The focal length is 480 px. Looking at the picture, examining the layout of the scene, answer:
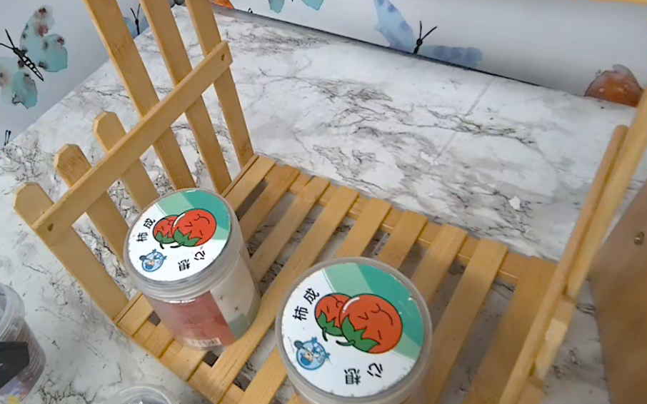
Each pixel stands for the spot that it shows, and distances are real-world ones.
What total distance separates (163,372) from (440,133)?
1.105ft

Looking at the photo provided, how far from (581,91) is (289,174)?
0.969ft

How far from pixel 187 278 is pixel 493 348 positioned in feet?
0.687

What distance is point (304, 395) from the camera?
260 mm

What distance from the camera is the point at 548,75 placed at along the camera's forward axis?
54.1 cm

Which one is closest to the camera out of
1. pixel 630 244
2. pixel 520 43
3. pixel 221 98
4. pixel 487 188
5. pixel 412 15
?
pixel 630 244

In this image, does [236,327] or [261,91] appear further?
[261,91]

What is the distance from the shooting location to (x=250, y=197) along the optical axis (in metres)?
0.472

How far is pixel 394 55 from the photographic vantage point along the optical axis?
1.967 ft

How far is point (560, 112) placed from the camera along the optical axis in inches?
19.95

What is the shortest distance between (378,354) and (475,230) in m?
0.205

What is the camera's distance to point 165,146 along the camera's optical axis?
37.7cm

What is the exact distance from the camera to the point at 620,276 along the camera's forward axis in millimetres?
352

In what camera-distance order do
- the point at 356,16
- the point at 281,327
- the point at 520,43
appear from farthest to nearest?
the point at 356,16 → the point at 520,43 → the point at 281,327

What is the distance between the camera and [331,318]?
0.905 feet

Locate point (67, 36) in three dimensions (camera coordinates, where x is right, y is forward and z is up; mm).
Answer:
(-403, 689, 244)

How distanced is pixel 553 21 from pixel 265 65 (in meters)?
0.309

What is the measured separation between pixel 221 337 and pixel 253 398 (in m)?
0.047

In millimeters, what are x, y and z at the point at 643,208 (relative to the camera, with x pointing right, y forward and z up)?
(185, 335, -4)

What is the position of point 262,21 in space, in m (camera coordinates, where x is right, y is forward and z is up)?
(-0.093, 0.691, 0.245)

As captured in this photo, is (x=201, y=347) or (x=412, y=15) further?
(x=412, y=15)

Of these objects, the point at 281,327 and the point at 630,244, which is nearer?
the point at 281,327

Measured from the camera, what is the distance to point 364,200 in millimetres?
444
